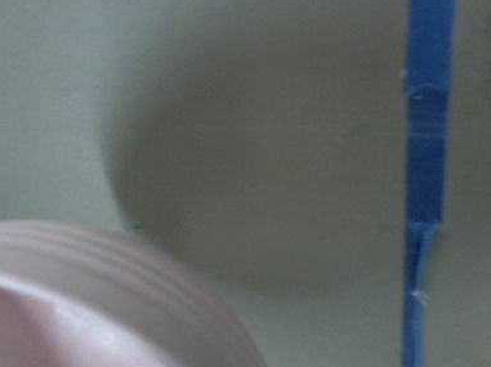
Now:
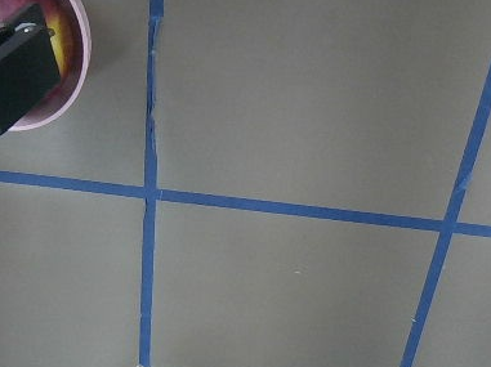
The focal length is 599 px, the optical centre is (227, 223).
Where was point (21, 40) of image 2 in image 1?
moved
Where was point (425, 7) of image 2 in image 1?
out of view
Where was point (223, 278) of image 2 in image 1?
out of view
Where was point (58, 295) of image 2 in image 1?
out of view
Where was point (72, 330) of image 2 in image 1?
out of view
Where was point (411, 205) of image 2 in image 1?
out of view
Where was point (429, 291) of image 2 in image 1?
out of view
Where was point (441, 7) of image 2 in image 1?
out of view
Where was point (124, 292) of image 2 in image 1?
out of view
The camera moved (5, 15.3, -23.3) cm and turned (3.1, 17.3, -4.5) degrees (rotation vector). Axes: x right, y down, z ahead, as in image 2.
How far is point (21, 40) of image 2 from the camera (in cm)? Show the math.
Match in image 1: it moved, so can't triangulate
Depth: about 28.1 cm
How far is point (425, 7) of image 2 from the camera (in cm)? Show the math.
Match in image 1: out of view, so can't triangulate
Depth: about 39.1 cm
